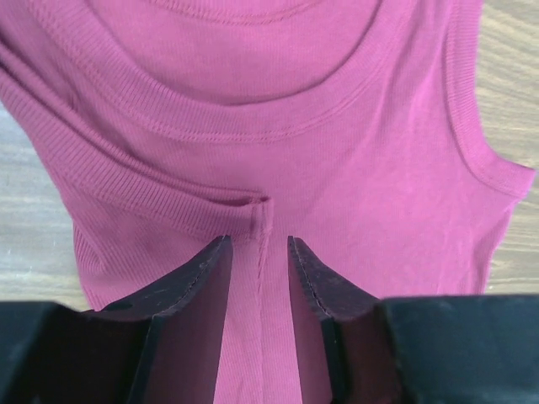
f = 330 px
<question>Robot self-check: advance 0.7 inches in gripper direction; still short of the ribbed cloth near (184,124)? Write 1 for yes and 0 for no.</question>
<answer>1</answer>
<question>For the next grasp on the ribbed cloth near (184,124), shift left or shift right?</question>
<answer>left</answer>
